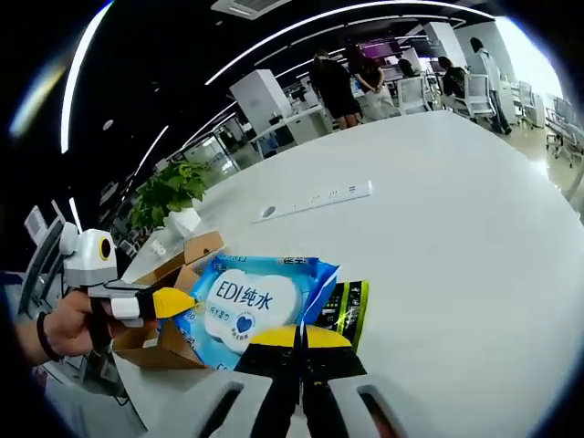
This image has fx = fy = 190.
Operator: Does the point at column 318, row 197 lie farther from the camera than the point at column 163, row 170?
Robot: no
Operator: How far apart are the point at column 243, row 134 and the point at column 318, row 197 in real space, point to point (centimeters)?
Robot: about 597.0 cm
Operator: How far is the point at column 243, row 134 from where the picture was taken (centimeters)?
Robot: about 525.4 cm
Operator: Depth estimate for the point at column 292, row 215, please. Report lengths in centimeters.
Robot: about 41.4 cm
